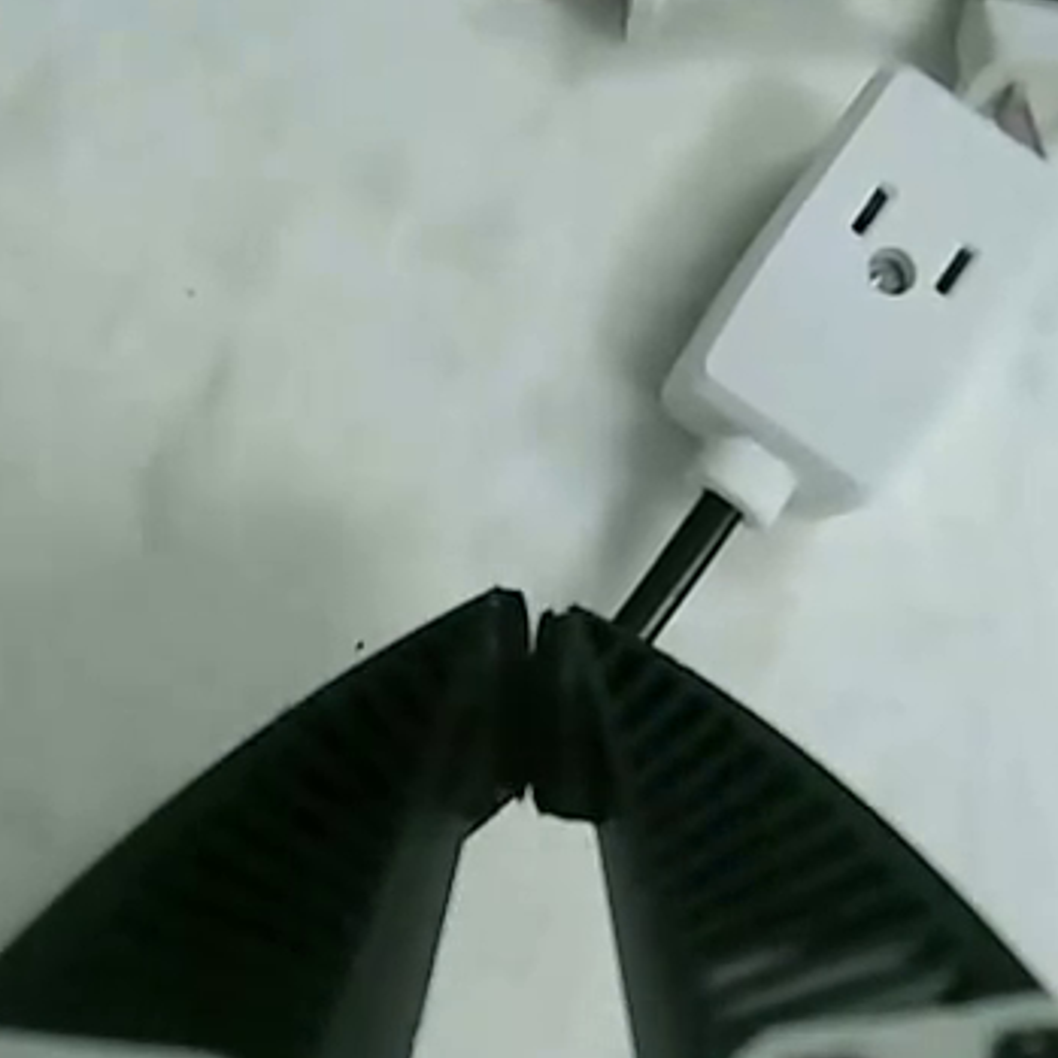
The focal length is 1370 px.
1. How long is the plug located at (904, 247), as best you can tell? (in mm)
about 55 millimetres
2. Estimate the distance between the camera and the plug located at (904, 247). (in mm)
about 162 millimetres
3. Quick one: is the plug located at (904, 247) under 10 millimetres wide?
no
